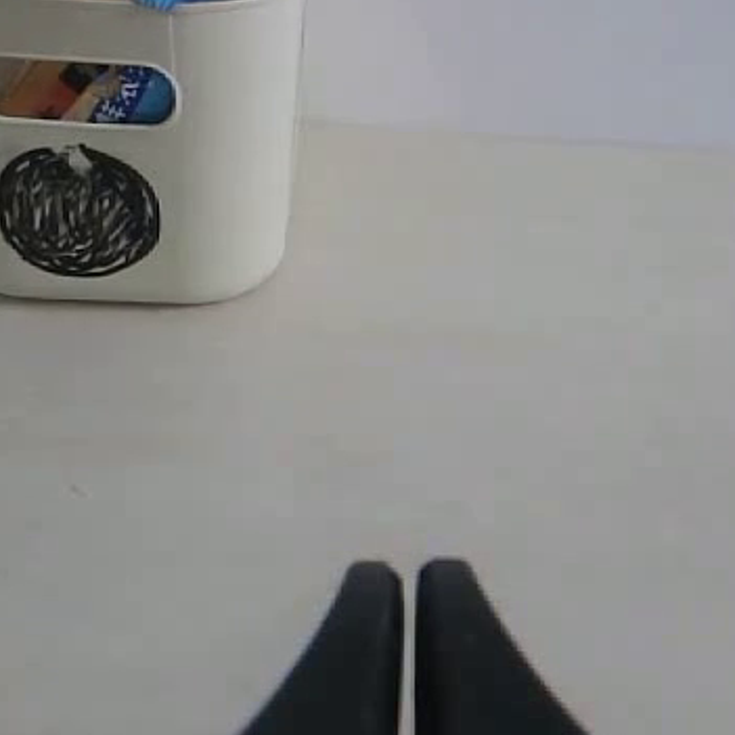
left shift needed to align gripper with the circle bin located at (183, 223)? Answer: yes
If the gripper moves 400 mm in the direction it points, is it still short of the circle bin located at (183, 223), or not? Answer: no
